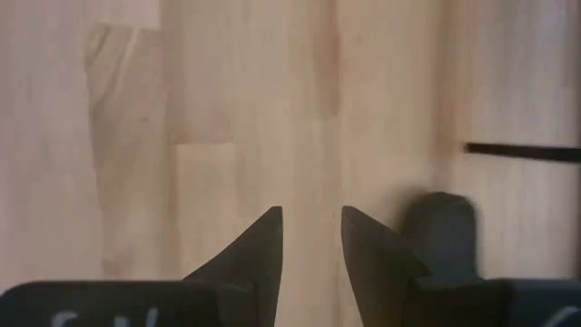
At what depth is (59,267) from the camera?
183mm

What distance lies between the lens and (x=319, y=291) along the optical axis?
25.3 cm

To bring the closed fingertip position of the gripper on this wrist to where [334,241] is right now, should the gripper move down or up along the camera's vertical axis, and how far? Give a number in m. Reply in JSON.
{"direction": "down", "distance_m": 0.047}

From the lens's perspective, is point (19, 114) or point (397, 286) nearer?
point (397, 286)

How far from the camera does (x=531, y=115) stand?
350 mm

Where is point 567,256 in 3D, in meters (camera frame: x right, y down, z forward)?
(0.375, 0.122, 0.391)

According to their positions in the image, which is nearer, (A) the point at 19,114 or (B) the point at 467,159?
(A) the point at 19,114

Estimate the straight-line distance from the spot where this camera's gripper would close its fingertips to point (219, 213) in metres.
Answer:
0.126

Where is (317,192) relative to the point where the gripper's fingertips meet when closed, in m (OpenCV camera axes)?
(0.014, 0.004, 0.139)

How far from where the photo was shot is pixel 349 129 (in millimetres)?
257

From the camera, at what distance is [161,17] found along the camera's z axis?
199mm

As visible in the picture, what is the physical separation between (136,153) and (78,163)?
3.4 cm

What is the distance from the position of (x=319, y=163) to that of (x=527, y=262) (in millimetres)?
318

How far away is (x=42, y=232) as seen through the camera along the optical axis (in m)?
0.179

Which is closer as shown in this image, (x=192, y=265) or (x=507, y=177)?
(x=192, y=265)

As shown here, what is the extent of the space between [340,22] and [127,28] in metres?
0.165

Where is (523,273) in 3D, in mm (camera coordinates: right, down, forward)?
(291, 133, 359)

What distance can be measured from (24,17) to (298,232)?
228mm

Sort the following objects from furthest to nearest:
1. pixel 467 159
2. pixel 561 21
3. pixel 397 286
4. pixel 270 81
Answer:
pixel 561 21
pixel 467 159
pixel 270 81
pixel 397 286

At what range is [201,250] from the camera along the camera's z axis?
0.705 ft

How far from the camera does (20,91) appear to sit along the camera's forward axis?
17.2cm

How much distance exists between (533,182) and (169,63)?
1.390 ft

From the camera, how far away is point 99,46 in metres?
0.186

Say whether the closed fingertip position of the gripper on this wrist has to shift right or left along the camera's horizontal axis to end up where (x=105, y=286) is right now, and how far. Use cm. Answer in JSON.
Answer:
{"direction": "left", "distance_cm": 3.2}

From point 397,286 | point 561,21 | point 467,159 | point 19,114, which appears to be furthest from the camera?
point 561,21

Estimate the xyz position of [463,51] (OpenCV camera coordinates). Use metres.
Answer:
(0.184, -0.119, 0.305)

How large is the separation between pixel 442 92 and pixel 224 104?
0.721 feet
